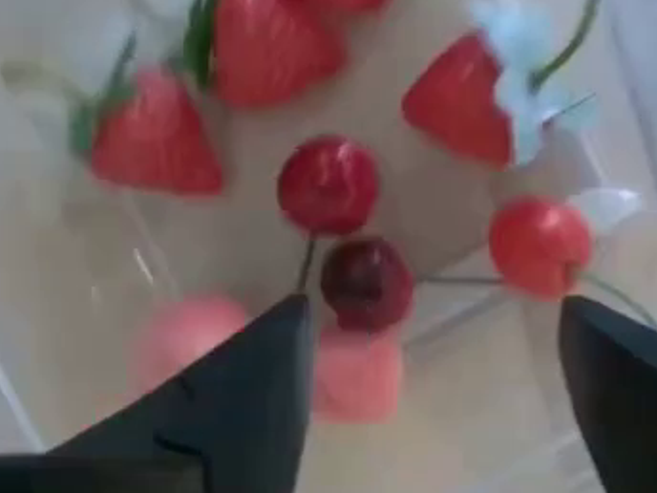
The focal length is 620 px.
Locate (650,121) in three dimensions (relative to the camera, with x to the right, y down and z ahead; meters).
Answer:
(0.085, -0.033, 0.155)

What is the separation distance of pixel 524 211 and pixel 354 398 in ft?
0.20

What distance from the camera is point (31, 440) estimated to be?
19.3 centimetres

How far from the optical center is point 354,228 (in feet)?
0.52

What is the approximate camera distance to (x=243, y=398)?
0.233ft

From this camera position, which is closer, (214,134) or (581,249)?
(581,249)

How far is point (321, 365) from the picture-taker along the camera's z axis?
151mm

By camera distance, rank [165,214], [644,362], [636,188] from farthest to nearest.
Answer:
[165,214] → [636,188] → [644,362]

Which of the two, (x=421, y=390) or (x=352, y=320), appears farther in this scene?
(x=421, y=390)

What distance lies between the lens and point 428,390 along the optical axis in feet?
0.56

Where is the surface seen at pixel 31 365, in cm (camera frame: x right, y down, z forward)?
(-8.5, 3.4, 19.2)

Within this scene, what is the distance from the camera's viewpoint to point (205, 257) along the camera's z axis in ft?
0.59

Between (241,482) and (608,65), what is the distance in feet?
0.46

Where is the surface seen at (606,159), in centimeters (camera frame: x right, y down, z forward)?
(7.4, -2.3, 15.8)

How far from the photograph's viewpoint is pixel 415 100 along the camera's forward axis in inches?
5.61

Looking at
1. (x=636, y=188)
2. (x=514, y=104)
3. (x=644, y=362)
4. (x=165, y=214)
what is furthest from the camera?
(x=165, y=214)

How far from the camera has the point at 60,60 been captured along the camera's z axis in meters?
0.18

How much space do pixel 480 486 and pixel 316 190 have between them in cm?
9.2

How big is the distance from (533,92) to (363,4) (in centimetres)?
4.5

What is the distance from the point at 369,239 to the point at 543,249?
4.2cm

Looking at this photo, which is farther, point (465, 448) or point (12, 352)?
point (12, 352)

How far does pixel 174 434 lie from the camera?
0.208ft

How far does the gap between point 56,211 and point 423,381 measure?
115 millimetres
